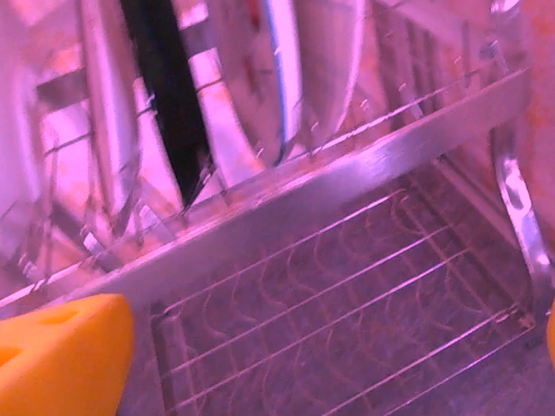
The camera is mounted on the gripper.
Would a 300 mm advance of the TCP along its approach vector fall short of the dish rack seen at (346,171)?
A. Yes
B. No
B.
